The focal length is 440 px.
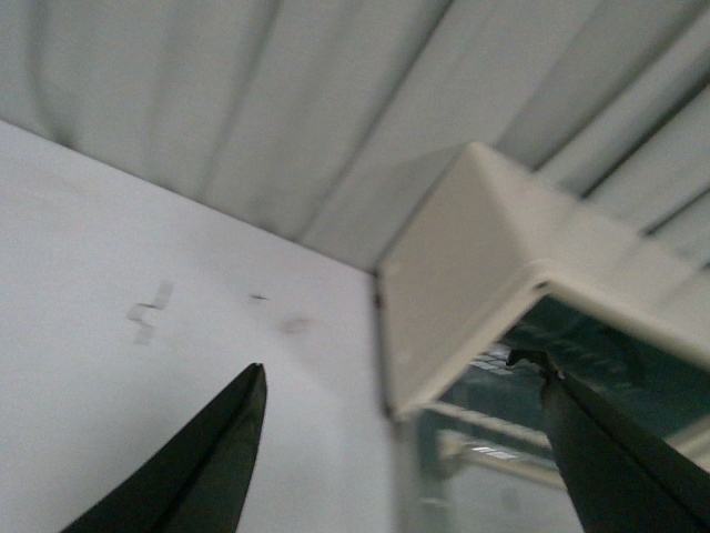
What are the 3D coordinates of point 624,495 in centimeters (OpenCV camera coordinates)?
(4.5, 3.7, 7.3)

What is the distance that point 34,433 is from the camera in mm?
264

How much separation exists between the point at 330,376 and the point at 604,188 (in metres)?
0.34

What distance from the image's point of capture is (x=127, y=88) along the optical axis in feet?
1.32

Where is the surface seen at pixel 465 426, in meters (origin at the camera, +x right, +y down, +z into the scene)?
(0.104, 0.145, 0.415)

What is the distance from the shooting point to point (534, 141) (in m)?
0.43

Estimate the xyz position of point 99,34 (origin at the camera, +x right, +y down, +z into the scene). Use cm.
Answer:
(-21.8, -20.3, 37.5)

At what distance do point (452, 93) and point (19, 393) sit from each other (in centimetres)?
39.6

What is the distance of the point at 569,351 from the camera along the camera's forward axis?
526mm

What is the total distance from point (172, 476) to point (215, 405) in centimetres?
1.7

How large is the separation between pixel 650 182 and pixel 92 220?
0.54 meters

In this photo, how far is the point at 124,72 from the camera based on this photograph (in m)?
0.39

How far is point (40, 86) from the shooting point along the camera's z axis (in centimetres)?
40.7

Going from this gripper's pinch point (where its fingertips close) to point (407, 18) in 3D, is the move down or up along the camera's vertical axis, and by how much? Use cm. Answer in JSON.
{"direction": "up", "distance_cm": 22.7}

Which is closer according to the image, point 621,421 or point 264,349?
point 621,421

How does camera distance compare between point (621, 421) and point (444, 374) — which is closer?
point (621, 421)

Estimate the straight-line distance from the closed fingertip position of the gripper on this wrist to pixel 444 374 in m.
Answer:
0.25

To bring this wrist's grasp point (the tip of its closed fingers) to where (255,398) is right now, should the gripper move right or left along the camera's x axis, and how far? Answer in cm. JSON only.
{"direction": "left", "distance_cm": 2.9}

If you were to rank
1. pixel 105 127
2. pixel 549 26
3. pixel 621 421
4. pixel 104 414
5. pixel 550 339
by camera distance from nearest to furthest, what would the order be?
pixel 621 421 → pixel 104 414 → pixel 549 26 → pixel 105 127 → pixel 550 339

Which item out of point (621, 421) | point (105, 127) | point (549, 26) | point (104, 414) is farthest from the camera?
point (105, 127)

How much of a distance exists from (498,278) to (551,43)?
21.4 cm

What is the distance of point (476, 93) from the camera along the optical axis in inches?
15.47

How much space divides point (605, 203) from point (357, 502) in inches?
15.12

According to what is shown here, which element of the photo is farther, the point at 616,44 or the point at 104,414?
the point at 616,44

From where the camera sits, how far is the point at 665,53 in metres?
0.37

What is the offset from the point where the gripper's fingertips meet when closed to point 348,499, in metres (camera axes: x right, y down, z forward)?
(-0.013, 0.147, 0.227)

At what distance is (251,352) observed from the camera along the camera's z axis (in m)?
0.39
